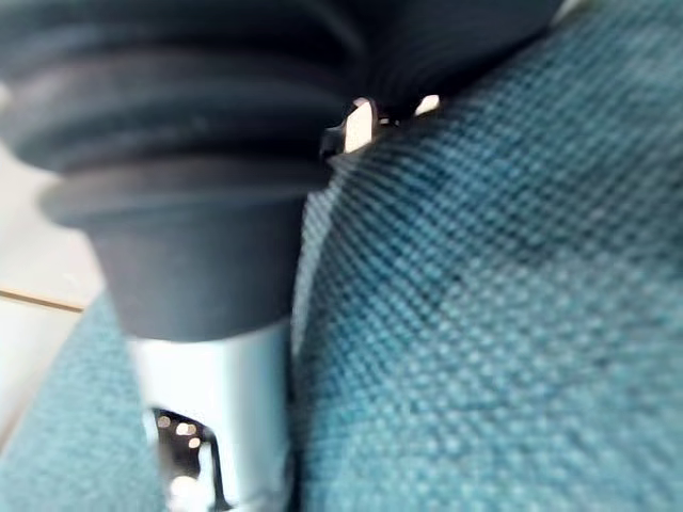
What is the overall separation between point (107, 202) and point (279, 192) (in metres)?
0.027

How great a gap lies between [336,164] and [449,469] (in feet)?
0.249

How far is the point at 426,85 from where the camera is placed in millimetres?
75

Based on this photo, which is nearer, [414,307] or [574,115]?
[574,115]

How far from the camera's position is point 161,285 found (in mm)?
56

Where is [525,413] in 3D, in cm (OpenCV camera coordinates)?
(3.6, 2.7, 6.0)

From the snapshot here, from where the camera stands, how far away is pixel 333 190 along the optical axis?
81 mm

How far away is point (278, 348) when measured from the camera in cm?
6.5

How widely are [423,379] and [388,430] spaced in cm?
1.5

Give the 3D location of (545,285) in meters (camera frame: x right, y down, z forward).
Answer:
(0.041, 0.003, 0.061)

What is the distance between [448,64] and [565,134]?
0.096 feet

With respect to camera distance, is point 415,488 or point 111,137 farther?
point 415,488

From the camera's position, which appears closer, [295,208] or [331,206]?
[295,208]

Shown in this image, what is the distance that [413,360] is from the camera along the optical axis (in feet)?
0.255

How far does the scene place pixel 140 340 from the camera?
60 mm

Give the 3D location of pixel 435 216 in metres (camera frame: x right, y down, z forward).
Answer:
(0.023, -0.012, 0.070)

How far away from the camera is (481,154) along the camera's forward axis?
6.9cm

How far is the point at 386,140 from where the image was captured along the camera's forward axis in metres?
0.081

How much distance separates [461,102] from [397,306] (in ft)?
0.172

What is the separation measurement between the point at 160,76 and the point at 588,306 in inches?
2.99

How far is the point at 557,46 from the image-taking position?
2.57 inches
